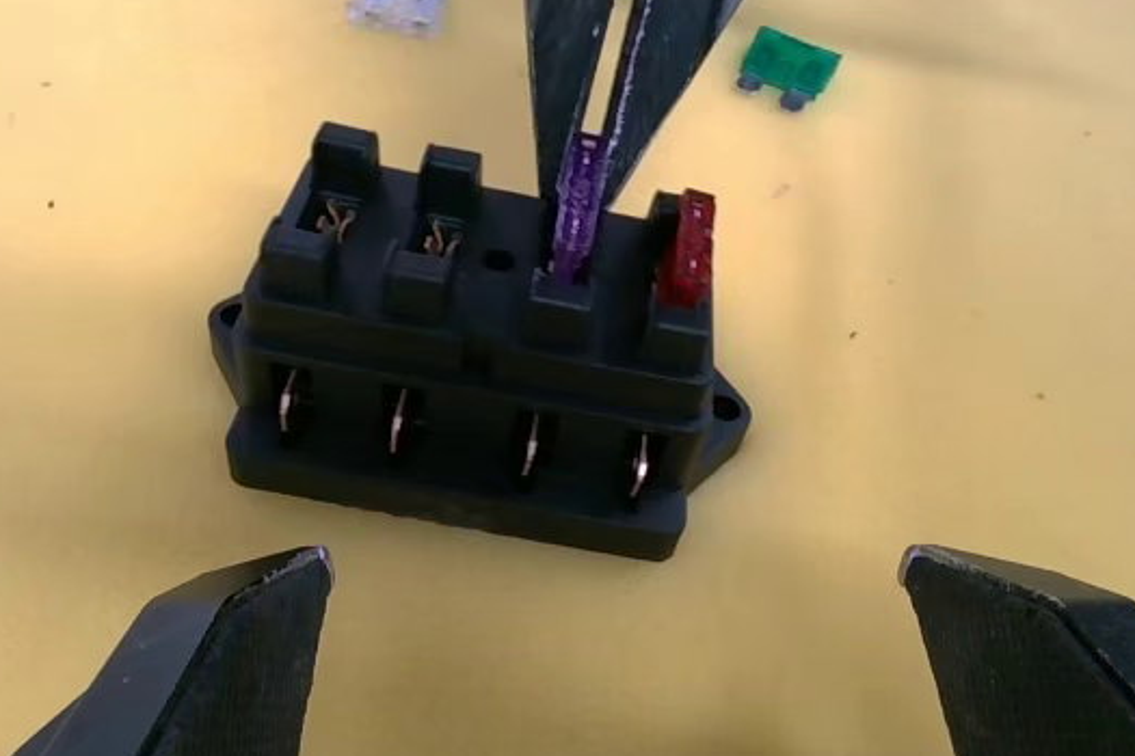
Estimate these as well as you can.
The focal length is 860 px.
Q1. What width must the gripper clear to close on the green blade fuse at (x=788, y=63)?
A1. about 1.2cm

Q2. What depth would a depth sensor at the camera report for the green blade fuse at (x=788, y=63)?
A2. about 18.6cm

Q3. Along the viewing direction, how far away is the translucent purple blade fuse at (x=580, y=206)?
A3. about 11.5cm

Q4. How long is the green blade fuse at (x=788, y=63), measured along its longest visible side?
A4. about 1.9cm

